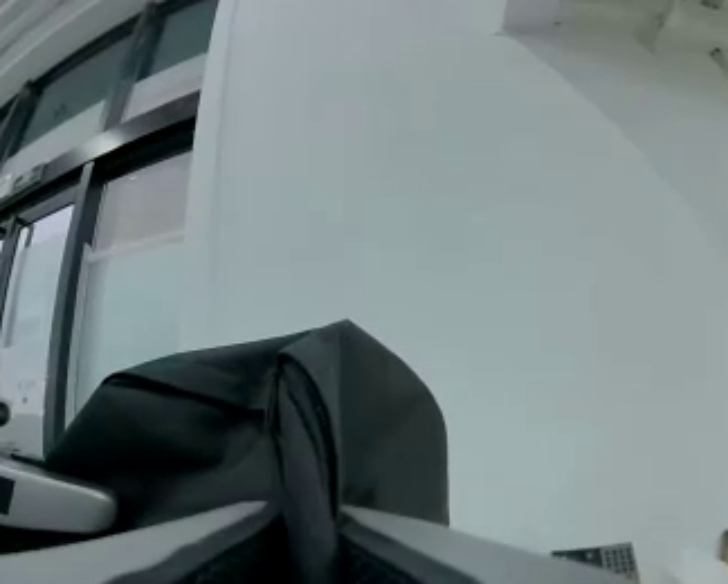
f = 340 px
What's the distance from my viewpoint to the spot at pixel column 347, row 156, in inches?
38.9 inches.
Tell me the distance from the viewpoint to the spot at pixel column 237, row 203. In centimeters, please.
Somewhere near 97.2 centimeters.
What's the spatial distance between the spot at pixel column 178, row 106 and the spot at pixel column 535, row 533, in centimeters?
Approximately 218.1 centimeters.
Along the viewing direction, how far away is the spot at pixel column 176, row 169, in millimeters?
1511 millimeters.
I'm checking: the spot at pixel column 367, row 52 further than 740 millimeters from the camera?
yes
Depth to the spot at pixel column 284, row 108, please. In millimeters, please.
That's 1085 millimeters.
